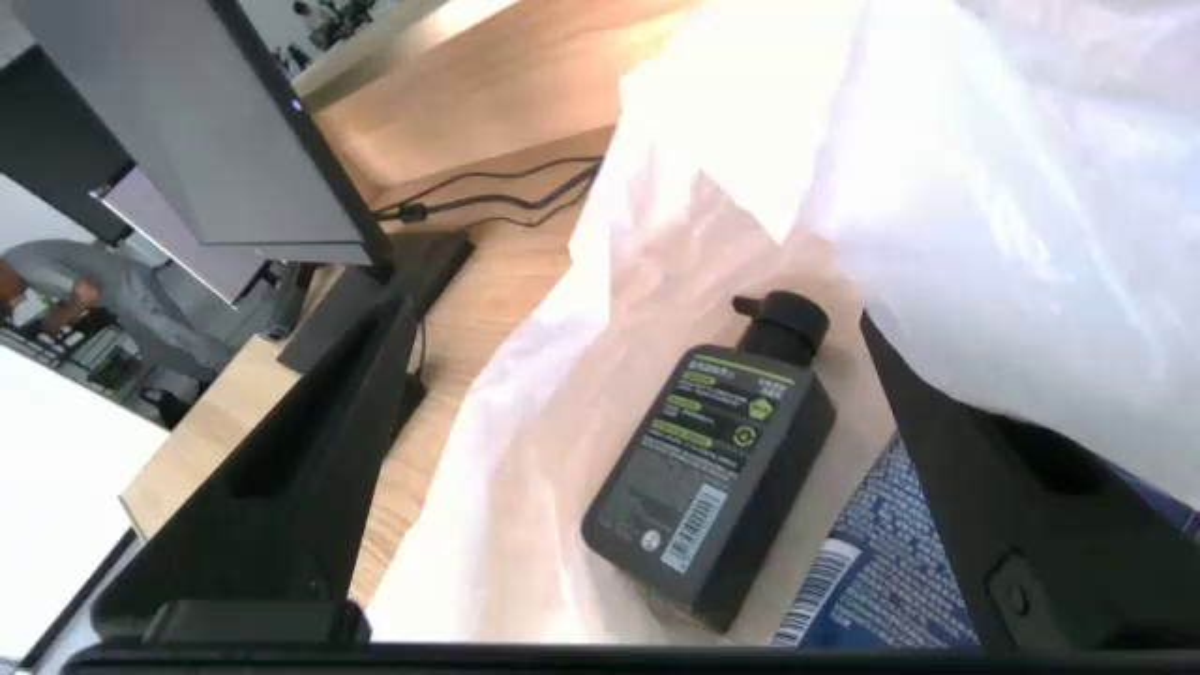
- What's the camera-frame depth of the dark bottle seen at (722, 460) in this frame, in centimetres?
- 24.1 centimetres
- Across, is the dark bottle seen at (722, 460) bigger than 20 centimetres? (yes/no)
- no
